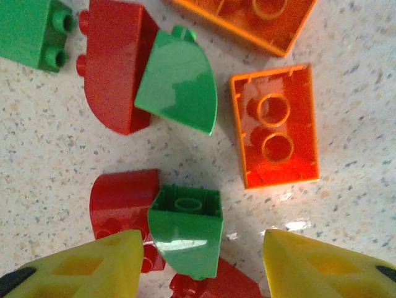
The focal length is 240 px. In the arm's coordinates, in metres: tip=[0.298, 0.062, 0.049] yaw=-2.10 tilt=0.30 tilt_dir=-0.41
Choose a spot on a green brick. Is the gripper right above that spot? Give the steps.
Green brick: at (186, 232)
Where the gripper would land: (203, 231)
Error right in the image ~ -0.008 m
Error up in the image ~ -0.001 m
Image right, in the arm's axes = (cos(yaw), sin(yaw)) = (cos(-2.10), sin(-2.10)) = (-0.505, -0.863)
Image up, in the arm's axes = (-sin(yaw), cos(yaw)) = (0.863, -0.505)
Move = error right * image right + error up * image up = -0.008 * (-0.505, -0.863) + (-0.001) * (0.863, -0.505) = (0.003, 0.007) m
Target = tip + move = (0.298, 0.062) + (0.003, 0.007) = (0.301, 0.069) m
Distance to move = sqrt(0.003**2 + 0.007**2) = 0.008 m
Lined up (within 0.02 m)? 0.008 < 0.02, so yes
